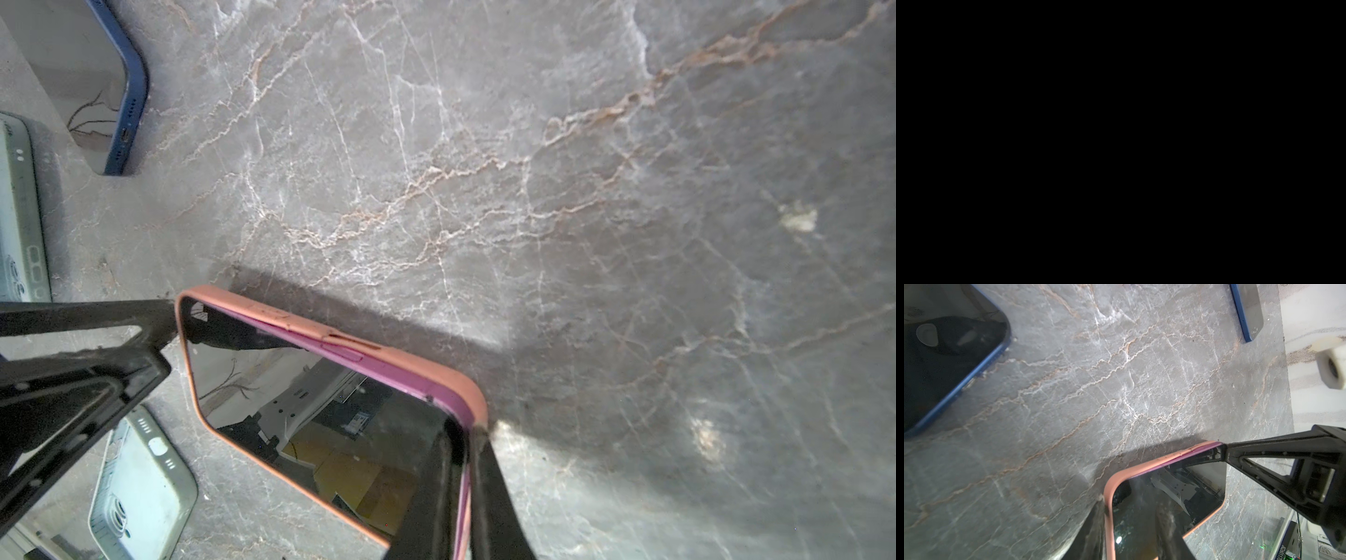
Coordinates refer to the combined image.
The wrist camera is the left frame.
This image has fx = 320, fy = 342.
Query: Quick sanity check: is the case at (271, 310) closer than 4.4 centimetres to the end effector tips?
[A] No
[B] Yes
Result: A
